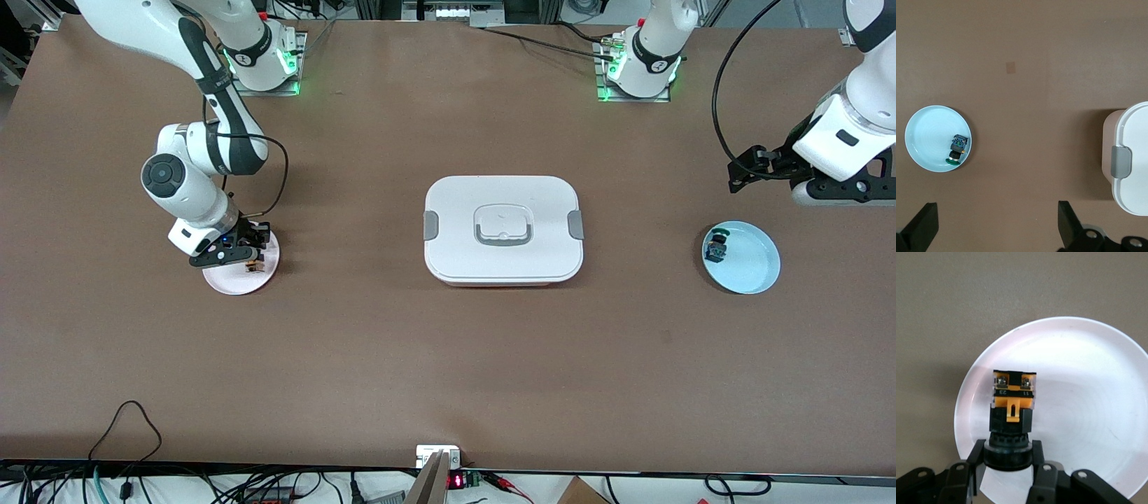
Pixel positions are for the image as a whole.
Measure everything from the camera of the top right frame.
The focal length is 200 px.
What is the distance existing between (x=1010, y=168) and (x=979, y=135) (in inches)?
5.01

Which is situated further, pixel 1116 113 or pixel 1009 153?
pixel 1009 153

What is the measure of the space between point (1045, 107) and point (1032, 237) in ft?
1.26

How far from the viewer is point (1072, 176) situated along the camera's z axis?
57.6 centimetres

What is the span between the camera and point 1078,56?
21.18 inches

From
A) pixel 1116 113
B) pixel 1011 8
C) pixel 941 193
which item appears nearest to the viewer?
pixel 1116 113

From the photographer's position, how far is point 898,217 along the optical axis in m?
0.59

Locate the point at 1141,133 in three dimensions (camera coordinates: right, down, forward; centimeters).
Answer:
(23.4, 1.4, 40.7)

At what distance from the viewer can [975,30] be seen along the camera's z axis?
0.53 m

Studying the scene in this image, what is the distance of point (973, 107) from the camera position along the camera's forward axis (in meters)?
0.55

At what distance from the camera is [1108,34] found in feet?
1.75

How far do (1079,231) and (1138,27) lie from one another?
58.4 centimetres

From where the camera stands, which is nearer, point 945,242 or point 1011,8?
point 1011,8

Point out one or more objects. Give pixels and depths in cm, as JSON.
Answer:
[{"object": "light blue plate", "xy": [929, 136], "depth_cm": 55.5}, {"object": "blue-green switch", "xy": [957, 149], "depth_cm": 53.2}]

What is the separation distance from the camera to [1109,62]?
540 mm

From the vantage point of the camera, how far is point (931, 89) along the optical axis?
1.786 ft

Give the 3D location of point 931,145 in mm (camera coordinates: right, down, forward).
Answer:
(-255, 55, 558)

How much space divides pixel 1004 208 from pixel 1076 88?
395 mm
